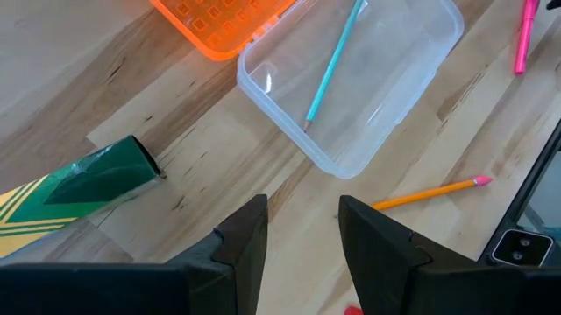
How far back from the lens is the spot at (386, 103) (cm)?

29.2

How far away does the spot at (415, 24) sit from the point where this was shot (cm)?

31.5

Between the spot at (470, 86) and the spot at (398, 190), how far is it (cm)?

16.6

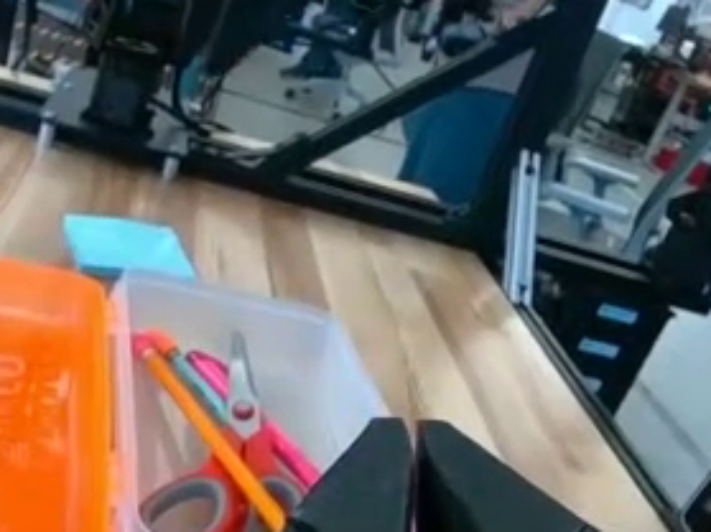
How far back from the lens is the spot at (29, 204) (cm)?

59.3

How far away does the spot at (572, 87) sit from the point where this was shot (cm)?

78.5

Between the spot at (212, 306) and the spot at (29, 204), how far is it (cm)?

20.5

